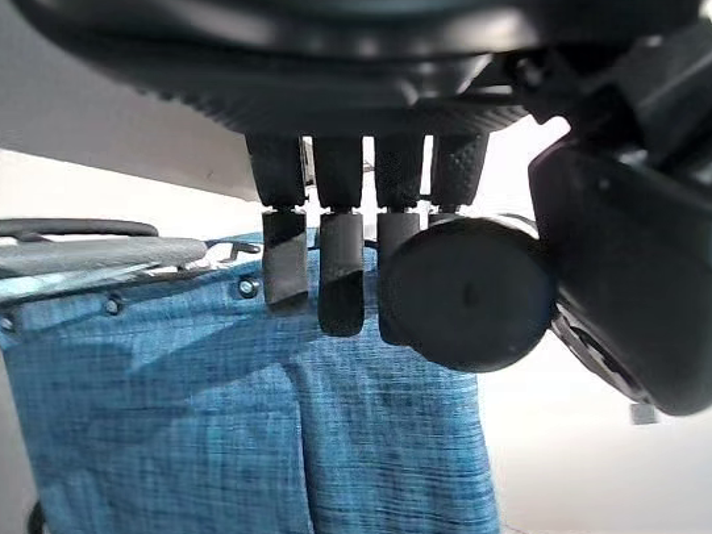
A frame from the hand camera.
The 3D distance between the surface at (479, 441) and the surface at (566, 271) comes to 12.8 centimeters.
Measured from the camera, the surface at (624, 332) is 6.4 centimeters away.
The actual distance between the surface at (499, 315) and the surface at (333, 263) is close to 6.4 centimeters.
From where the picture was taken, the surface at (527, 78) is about 6.2 centimeters away.
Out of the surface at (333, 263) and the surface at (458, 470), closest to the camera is the surface at (333, 263).
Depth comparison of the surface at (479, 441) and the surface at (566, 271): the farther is the surface at (479, 441).
